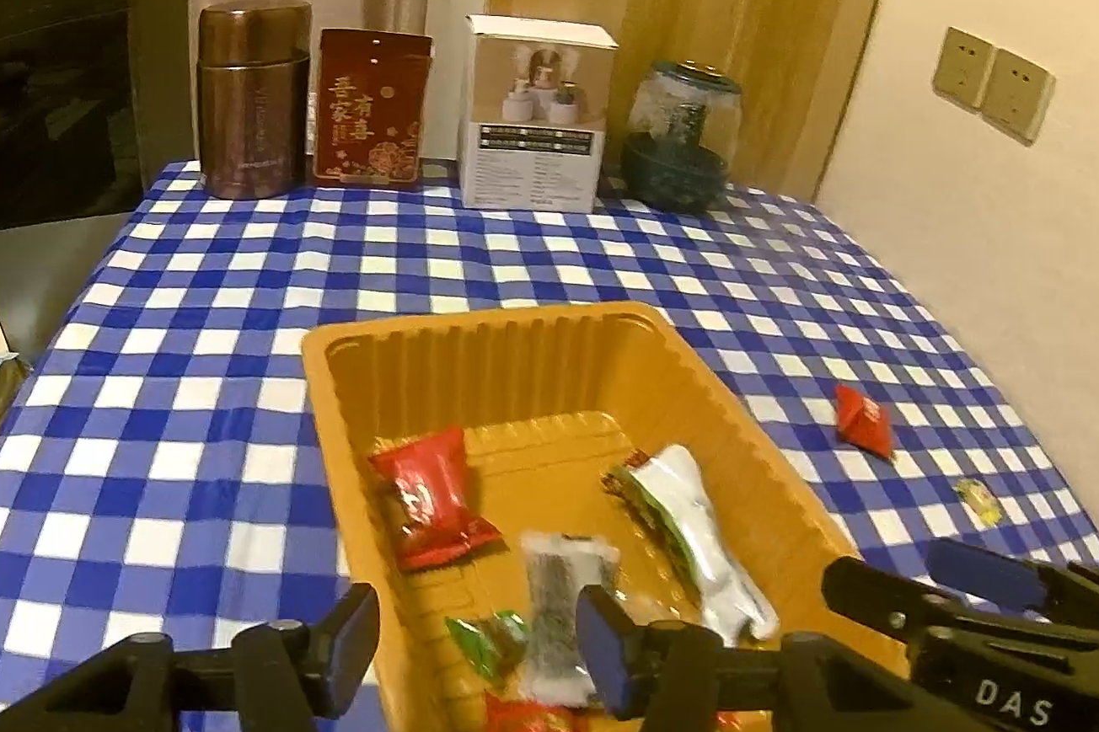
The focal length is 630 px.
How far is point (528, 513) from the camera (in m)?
0.33
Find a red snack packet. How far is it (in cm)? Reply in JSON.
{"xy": [428, 472], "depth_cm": 30.1}
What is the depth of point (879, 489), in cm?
37.3
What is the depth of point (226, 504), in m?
0.31
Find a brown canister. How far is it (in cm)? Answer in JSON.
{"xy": [250, 46], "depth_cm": 46.7}
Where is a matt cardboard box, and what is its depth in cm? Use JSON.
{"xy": [536, 80], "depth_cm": 50.7}
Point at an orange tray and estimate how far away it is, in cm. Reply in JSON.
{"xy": [554, 392], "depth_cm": 38.0}
